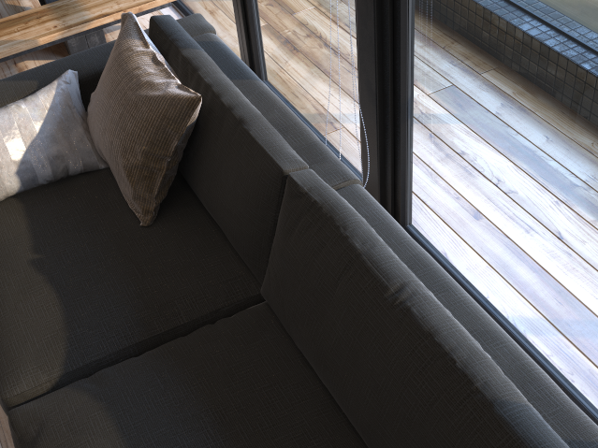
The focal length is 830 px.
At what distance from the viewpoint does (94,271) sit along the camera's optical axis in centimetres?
216

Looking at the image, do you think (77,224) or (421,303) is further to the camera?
(77,224)

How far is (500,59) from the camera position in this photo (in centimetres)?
191

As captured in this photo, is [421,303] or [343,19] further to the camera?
[343,19]

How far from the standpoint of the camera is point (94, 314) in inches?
80.5

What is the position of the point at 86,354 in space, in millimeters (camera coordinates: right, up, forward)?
(-515, -315, 1974)

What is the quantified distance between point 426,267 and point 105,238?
936mm

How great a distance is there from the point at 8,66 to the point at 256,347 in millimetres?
2450

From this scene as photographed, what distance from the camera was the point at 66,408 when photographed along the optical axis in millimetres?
1834

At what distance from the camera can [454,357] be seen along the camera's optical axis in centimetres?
146

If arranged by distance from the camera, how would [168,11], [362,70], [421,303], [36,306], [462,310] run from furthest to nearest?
[168,11], [362,70], [36,306], [462,310], [421,303]

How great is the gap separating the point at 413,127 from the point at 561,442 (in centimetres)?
125

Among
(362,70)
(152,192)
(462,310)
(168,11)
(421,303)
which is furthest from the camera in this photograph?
(168,11)

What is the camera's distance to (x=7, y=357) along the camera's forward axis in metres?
1.98

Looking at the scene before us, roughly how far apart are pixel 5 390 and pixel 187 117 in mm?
814

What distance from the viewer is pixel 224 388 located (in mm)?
1832

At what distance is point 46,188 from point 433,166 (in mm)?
1131

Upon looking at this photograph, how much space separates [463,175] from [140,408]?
1.05m

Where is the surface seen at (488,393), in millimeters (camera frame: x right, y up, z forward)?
(319, -285, 1397)

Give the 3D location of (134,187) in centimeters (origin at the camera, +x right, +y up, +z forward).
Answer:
(-45, 10, 227)

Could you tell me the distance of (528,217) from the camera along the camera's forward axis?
2041mm

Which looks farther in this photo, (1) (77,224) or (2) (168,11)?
(2) (168,11)

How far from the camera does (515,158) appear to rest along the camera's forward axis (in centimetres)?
200
